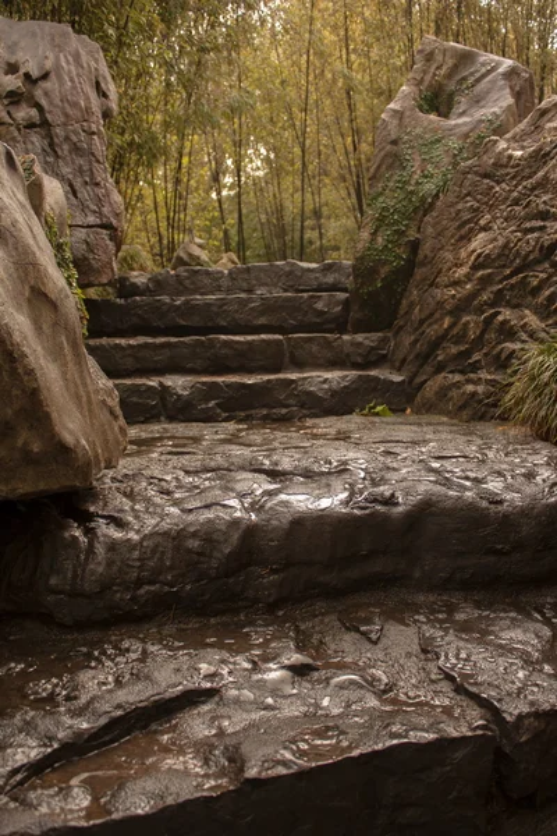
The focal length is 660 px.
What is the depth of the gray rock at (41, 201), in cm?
296.2
